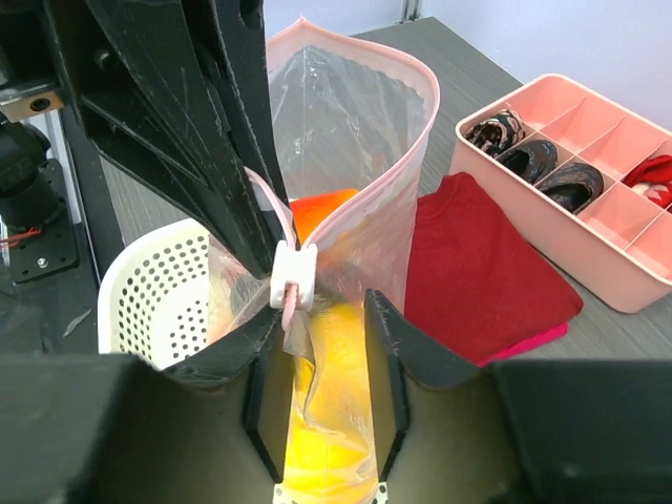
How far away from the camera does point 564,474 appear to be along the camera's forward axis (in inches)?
1.17

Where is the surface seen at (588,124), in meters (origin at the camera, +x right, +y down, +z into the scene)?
(0.367, -0.186, 0.595)

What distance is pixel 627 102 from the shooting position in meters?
0.590

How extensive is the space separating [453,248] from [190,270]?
11.62 inches

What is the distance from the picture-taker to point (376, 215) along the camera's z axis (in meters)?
0.132

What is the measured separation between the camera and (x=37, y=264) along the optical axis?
0.471 meters

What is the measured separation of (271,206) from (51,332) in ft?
1.388

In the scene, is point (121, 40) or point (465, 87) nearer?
point (121, 40)

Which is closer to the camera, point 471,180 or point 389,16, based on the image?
point 471,180

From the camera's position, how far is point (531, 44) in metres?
0.692

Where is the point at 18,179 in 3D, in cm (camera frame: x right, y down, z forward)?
(-34.2, -7.8, 43.5)

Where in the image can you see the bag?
(357, 126)

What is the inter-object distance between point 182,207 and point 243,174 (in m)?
0.037

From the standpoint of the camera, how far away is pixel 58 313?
1.456ft

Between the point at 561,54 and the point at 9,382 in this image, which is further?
the point at 561,54

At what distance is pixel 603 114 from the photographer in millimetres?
576

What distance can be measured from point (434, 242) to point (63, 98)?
401 millimetres

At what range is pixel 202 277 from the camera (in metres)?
0.459
